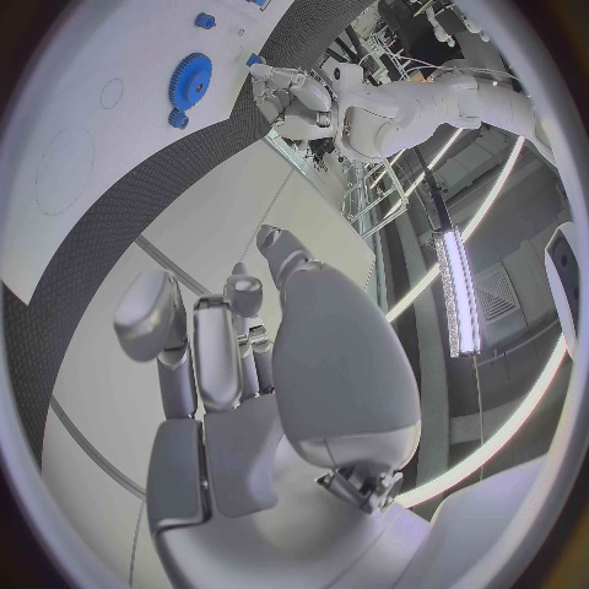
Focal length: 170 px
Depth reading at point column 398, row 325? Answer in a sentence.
The distance between the camera and point column 398, row 325 comes out to 2.26m.
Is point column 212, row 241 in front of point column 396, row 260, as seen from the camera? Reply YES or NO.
YES
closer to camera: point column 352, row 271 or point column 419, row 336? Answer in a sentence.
Point column 352, row 271 and point column 419, row 336 differ in depth, and the closer of them is point column 352, row 271.
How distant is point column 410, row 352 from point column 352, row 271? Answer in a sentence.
From point column 352, row 271 to point column 410, row 352 it is 1.61m.
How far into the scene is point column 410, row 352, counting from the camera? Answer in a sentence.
Point column 410, row 352 sits 1.96m from the camera.
